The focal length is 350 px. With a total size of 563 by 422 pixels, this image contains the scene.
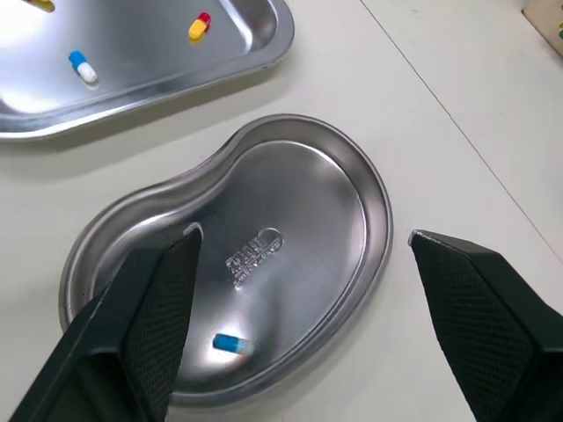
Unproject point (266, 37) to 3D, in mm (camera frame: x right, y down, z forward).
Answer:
(-11, -117, 227)

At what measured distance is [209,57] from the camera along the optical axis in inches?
8.78

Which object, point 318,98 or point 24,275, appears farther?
point 318,98

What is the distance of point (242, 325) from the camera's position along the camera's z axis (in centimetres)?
18.0

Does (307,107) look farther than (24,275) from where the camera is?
Yes

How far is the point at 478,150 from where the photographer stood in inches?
10.80

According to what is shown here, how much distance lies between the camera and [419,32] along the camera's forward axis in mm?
307

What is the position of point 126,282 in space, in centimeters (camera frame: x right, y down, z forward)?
(-2.9, 1.3, 6.4)

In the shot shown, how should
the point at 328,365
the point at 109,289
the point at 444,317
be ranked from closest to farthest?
the point at 109,289
the point at 444,317
the point at 328,365

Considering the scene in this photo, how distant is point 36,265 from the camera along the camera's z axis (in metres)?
0.15

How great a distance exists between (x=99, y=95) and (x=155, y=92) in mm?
33

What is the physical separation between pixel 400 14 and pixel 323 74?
125 mm

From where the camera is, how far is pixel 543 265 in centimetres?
25.2

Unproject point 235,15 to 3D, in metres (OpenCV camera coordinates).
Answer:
(-0.034, -0.141, 0.244)

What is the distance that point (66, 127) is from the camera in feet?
0.55

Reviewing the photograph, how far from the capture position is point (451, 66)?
0.30 m

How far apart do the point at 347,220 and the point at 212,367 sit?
4.55 inches

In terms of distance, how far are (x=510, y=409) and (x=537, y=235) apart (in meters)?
0.25

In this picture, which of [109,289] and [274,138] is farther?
[274,138]

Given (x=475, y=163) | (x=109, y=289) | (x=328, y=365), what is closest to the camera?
(x=109, y=289)

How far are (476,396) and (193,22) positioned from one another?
24.9 cm

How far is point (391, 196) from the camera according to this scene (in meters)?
0.23

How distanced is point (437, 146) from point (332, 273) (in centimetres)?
13.8
